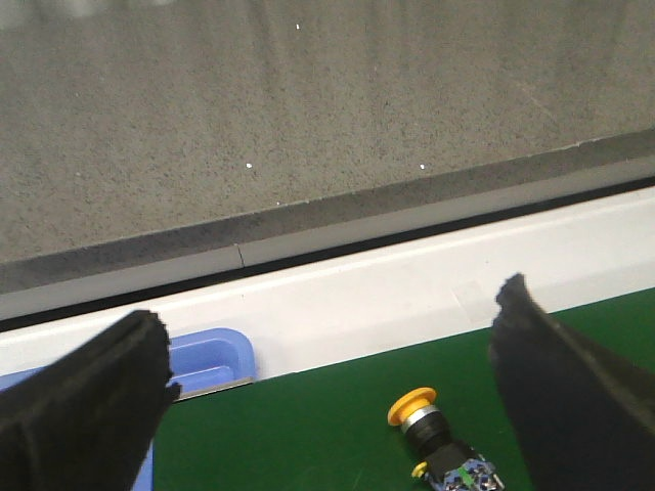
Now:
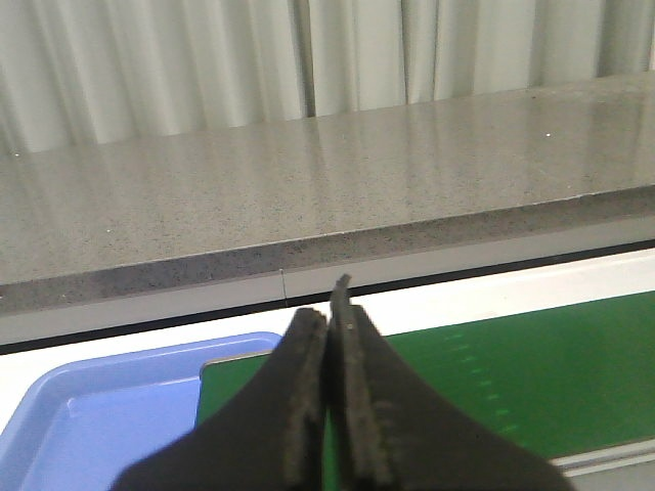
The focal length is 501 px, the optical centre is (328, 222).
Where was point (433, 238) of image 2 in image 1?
[411, 199]
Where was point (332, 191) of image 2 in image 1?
[290, 128]
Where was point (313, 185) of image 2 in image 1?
[267, 116]
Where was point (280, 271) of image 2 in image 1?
[235, 245]
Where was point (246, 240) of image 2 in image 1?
[190, 213]
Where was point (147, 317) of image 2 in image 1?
[83, 301]
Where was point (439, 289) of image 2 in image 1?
[415, 250]
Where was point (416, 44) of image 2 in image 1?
out of view
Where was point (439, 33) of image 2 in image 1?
out of view
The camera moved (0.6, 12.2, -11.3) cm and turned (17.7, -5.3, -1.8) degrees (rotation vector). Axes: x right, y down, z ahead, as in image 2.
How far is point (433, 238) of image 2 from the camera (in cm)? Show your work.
Match in image 1: (411, 199)
Lens distortion: small
Without the rotation = (411, 199) rotated by (-17.7, 5.3, 1.8) degrees = (462, 362)
Disparity in y = 362 − 238 = 124 px
Pixels from centre = 362 − 222 = 140 px
Depth = (focal length × move down − pixels from centre × move ahead) ÷ disparity = (501 × 12.2 − 140 × (-11.3)) ÷ 124 = (6112.2 − (-1582)) ÷ 124 = 7694.2 ÷ 124 = 62.0 cm
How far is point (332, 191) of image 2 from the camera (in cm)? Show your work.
Match in image 1: (290, 128)
Lens distortion: small
Without the rotation = (290, 128) rotated by (-17.7, 5.3, 1.8) degrees = (337, 284)
Disparity in y = 284 − 191 = 93 px
Pixels from centre = 284 − 222 = 62 px
Depth = (focal length × move down − pixels from centre × move ahead) ÷ disparity = (501 × 12.2 − 62 × (-11.3)) ÷ 93 = (6112.2 − (-700.6)) ÷ 93 = 6812.8 ÷ 93 = 73.3 cm
